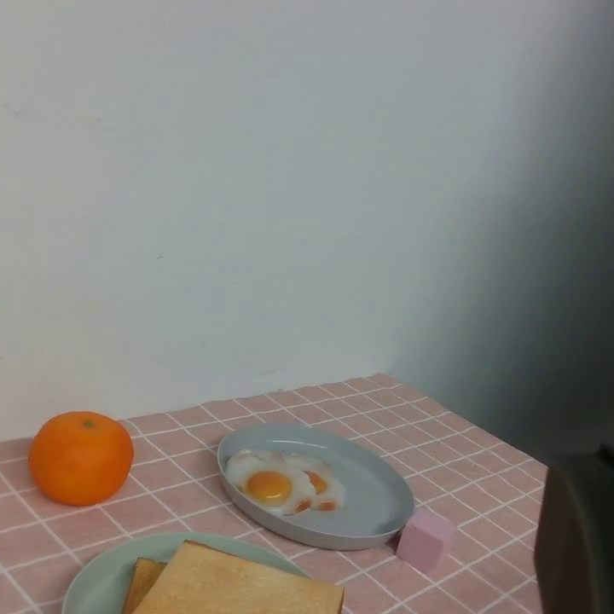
| the orange z-depth (millimeters) | 578 |
| object width the pink cube (millimeters) | 39 |
| gripper opening for the orange (millimeters) | 77 |
| camera-to-pink cube distance (millimeters) | 647 |
